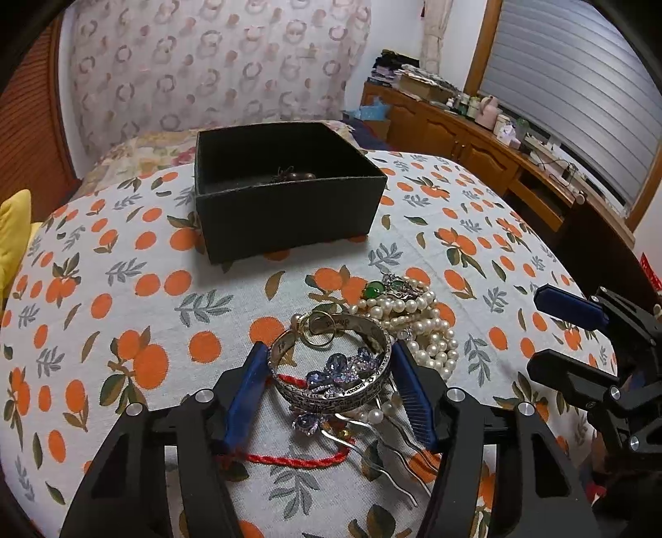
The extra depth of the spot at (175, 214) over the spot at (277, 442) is 0.088 metres.
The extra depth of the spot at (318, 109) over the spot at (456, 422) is 1.700 metres.
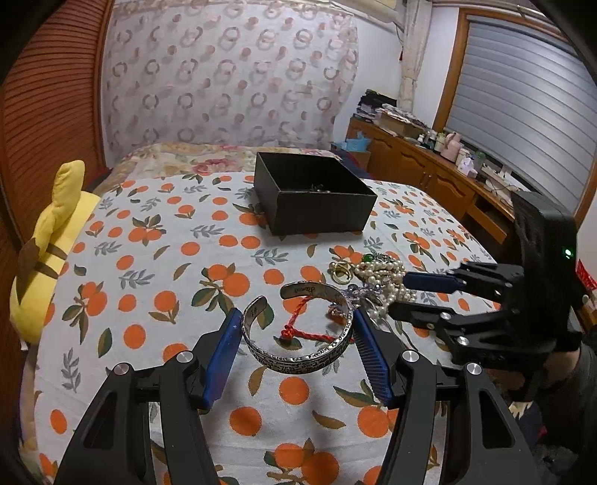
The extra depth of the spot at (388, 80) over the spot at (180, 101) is 0.351 metres.
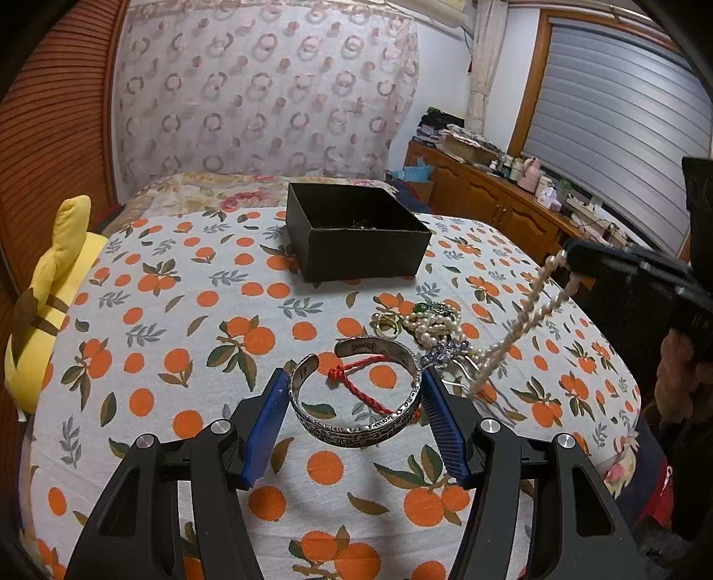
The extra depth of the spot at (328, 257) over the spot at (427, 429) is 0.077 metres.
